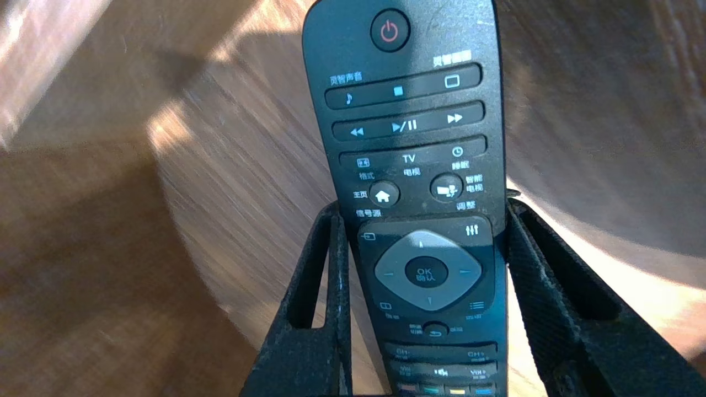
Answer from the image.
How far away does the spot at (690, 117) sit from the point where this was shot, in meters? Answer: 0.134 meters
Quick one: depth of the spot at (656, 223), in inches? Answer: 5.8 inches
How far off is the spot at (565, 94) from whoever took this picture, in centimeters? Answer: 13.5 centimeters
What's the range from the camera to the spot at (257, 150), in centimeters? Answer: 15.4 centimeters
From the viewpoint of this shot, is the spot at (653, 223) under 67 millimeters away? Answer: no
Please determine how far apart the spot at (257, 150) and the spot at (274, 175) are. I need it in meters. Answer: 0.013 meters
